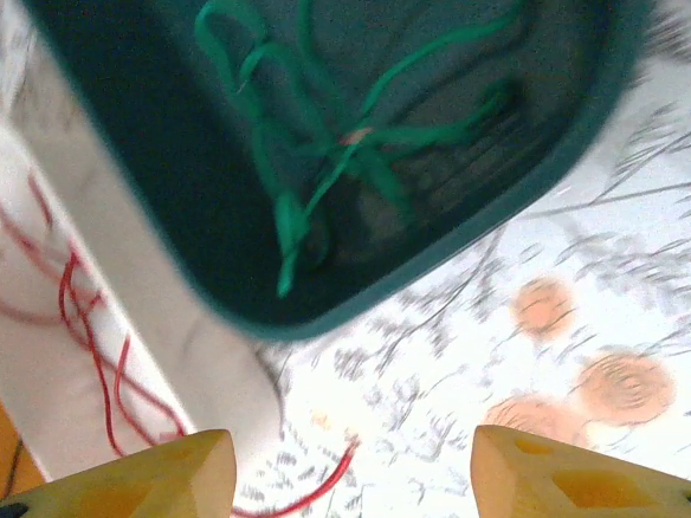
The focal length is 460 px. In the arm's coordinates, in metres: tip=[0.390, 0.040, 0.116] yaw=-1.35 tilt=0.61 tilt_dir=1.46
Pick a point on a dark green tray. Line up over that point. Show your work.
Dark green tray: pixel (124, 47)
Where the gripper would land: (499, 310)
Offset right in the image ≈ -0.159 m
Offset up in the image ≈ 0.108 m
Image right, in the arm's axes = (cos(yaw), sin(yaw)) = (cos(-1.35), sin(-1.35)) = (0.219, -0.976)
Image up, in the arm's axes = (-sin(yaw), cos(yaw)) = (0.976, 0.219)
Move = offset right * image right + offset up * image up = -0.159 * (0.219, -0.976) + 0.108 * (0.976, 0.219) = (0.071, 0.179) m
New position = tip + move = (0.390, 0.040) + (0.071, 0.179) = (0.461, 0.219) m
Length of the move = sqrt(0.071^2 + 0.179^2) = 0.193 m
Lined up before moving (within 0.02 m)? 0.193 >= 0.02, so no
